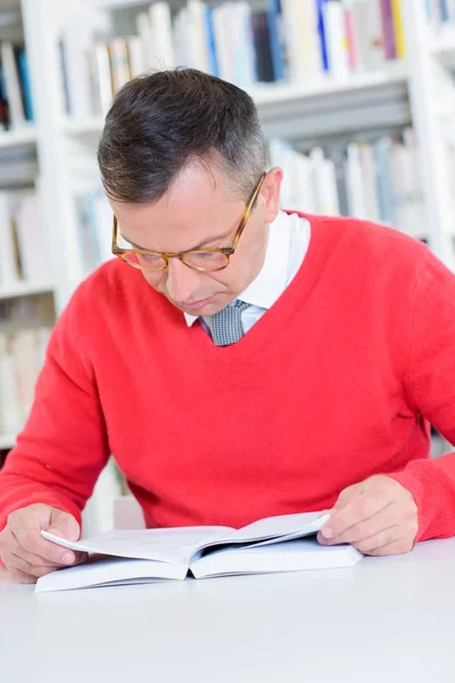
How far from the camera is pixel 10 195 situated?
8.65 feet

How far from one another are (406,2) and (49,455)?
4.86 ft

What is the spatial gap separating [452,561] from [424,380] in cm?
32

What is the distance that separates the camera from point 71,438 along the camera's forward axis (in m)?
1.40

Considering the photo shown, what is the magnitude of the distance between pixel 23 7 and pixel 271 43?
2.13 feet

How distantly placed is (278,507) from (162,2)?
1663 millimetres

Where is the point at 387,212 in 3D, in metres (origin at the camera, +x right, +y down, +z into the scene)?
(0.39, -0.32, 2.40)

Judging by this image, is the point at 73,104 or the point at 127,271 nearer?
the point at 127,271

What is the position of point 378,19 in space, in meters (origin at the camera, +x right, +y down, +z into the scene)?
(0.36, -0.77, 2.35)

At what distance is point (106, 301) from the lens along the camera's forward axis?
145cm

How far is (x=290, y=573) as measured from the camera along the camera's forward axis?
0.98 meters

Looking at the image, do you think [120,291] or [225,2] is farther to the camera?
[225,2]

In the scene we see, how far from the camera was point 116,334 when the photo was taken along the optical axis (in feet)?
4.64

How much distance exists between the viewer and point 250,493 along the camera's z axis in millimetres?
1327

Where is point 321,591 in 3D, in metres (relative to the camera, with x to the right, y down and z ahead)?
(0.09, 0.23, 0.90)

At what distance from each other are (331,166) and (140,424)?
127 cm

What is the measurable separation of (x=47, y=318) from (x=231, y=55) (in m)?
0.93

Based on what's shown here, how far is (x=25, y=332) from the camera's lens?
8.73 ft

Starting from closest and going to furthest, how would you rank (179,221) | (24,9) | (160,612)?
1. (160,612)
2. (179,221)
3. (24,9)

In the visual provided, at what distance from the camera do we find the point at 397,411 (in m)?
1.29

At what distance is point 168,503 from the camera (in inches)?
54.4

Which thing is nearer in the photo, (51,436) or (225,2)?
(51,436)

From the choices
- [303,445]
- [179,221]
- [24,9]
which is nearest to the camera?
[179,221]
